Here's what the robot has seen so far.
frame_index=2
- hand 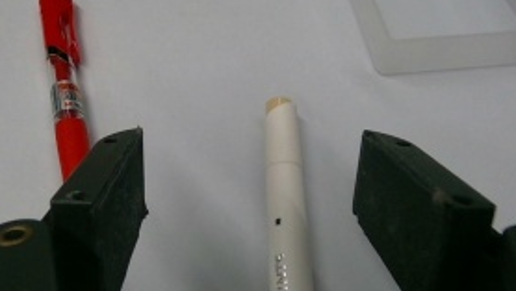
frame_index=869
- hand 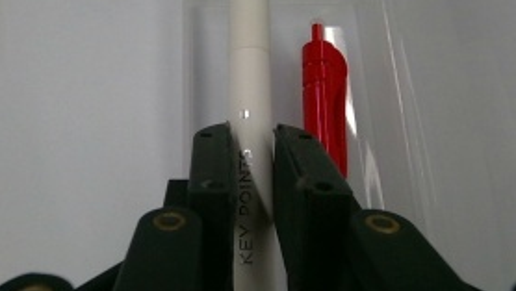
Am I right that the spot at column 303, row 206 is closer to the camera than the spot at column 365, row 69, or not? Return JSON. {"result": true}
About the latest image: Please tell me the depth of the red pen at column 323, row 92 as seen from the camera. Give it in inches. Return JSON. {"result_in": 5.7}
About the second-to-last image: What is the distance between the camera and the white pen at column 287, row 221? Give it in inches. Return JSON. {"result_in": 5.1}
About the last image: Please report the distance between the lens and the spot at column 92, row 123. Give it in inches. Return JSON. {"result_in": 5.6}
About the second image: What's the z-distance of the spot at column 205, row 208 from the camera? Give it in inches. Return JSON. {"result_in": 2.8}
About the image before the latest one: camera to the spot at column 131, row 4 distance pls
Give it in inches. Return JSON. {"result_in": 7.6}
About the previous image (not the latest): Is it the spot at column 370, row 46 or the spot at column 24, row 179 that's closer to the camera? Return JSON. {"result": "spot at column 24, row 179"}
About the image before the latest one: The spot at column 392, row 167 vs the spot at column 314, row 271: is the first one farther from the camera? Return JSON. {"result": false}
